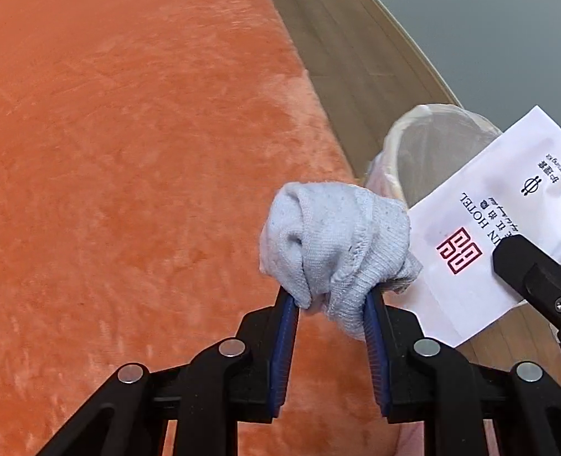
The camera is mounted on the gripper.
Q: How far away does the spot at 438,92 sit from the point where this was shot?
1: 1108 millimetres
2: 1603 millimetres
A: 1: 1108 millimetres
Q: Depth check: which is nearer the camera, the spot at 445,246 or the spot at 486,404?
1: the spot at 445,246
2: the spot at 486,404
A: 2: the spot at 486,404
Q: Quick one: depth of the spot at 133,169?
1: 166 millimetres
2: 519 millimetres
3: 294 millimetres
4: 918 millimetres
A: 3: 294 millimetres
